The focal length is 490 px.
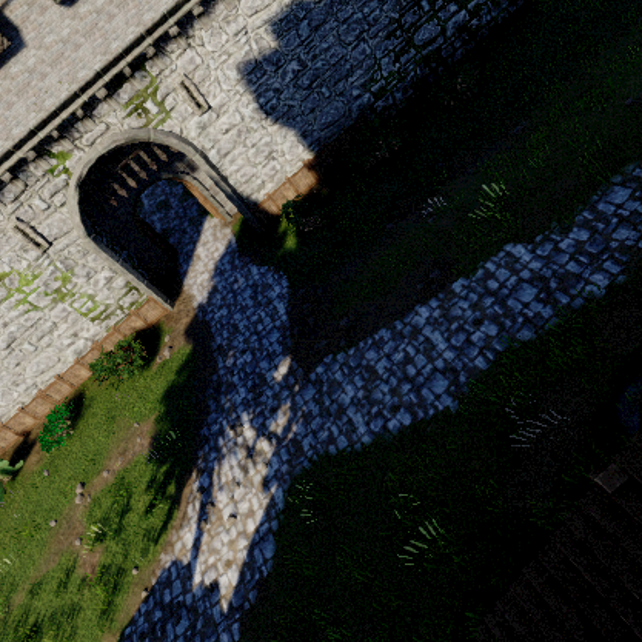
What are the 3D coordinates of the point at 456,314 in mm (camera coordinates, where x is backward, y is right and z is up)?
(-12210, 3234, 207)

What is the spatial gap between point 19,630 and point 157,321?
10550 millimetres

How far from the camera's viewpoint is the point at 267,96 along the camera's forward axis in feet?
55.9

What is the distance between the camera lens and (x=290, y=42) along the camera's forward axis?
16.3m

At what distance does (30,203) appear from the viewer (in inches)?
612

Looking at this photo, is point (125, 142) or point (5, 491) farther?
point (5, 491)

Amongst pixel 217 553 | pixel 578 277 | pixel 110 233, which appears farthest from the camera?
pixel 110 233

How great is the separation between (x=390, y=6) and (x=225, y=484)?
675 inches

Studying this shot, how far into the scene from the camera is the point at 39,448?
764 inches

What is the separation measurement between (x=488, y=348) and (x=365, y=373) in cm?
327

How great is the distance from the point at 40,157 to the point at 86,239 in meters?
3.18

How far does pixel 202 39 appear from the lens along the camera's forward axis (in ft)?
49.3

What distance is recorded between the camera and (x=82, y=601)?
47.0ft

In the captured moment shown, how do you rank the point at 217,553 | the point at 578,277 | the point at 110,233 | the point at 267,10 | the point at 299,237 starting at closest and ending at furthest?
the point at 578,277 < the point at 217,553 < the point at 267,10 < the point at 299,237 < the point at 110,233

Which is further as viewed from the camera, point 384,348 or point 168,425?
point 168,425

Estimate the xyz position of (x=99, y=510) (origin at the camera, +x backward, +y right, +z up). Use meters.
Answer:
(-15.91, -7.03, -5.89)

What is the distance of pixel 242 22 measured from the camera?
15.3m

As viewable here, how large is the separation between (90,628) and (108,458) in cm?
493

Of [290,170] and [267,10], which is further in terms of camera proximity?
[290,170]

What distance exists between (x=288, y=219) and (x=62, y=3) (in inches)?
383

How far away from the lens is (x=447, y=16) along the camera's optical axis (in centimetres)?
1837

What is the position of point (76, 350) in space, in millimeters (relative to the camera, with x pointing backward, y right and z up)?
(-19450, -9866, -1132)

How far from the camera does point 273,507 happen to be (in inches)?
509
